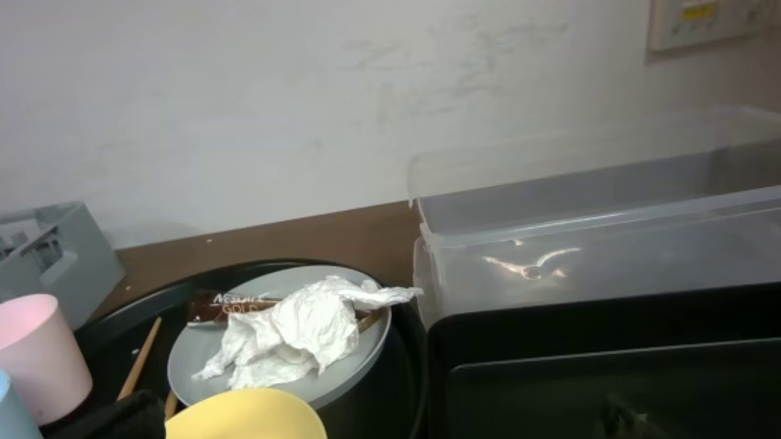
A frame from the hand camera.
(1) Is the chopstick at <147, 347> in the direction the gripper goes when it moves left in the camera image?
[A] yes
[B] no
Solution: [A]
(2) Quick one, camera's view: which side of the chopstick at <147, 347> is farther from the gripper, right or left?
[A] left
[B] right
Solution: [A]
(3) Would rotating the camera to the left push the yellow bowl at <255, 418> further from the centre of view?
[A] yes
[B] no
Solution: [B]
